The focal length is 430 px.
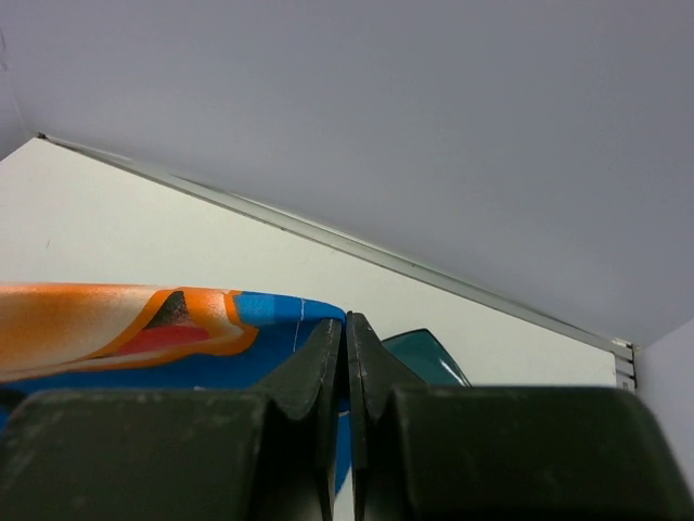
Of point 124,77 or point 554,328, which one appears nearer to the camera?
point 124,77

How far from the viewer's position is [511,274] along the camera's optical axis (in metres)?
0.686

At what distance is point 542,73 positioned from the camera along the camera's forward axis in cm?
44.4

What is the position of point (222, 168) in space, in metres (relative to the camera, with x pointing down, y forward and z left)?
(-0.153, 0.726, 0.205)

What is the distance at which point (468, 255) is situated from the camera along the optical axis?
68.8 centimetres

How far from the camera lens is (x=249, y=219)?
74.3cm

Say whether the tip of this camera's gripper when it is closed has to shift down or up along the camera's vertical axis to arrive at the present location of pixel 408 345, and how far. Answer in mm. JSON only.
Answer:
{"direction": "down", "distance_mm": 105}

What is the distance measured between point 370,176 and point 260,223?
223 millimetres

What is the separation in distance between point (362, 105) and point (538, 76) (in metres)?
0.206

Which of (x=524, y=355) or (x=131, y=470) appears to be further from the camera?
(x=524, y=355)

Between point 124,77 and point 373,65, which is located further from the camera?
point 124,77

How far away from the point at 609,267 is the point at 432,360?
28.9 centimetres

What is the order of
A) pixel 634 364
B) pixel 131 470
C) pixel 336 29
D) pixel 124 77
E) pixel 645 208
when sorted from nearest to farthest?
1. pixel 131 470
2. pixel 336 29
3. pixel 645 208
4. pixel 124 77
5. pixel 634 364

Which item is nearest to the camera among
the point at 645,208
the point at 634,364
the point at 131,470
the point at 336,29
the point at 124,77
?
the point at 131,470

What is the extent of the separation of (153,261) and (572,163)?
0.602 meters

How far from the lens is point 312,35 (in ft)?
1.624

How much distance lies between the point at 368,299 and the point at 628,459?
0.654 meters

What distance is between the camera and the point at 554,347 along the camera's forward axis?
68.3 centimetres

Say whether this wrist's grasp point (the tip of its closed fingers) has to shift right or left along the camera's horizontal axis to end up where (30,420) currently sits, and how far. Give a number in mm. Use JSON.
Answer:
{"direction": "left", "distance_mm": 24}

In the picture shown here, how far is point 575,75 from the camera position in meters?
0.434

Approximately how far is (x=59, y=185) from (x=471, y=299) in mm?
729

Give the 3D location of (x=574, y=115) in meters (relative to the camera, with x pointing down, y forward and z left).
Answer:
(-0.157, 0.465, -0.254)

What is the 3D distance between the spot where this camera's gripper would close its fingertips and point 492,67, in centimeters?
41.4

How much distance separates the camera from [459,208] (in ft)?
2.040

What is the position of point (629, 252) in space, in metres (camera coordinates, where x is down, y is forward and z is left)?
(-0.009, 0.578, -0.392)

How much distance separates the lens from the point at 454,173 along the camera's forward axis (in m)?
0.577

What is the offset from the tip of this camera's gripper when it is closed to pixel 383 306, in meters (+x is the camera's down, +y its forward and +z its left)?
(0.055, 0.529, -0.063)
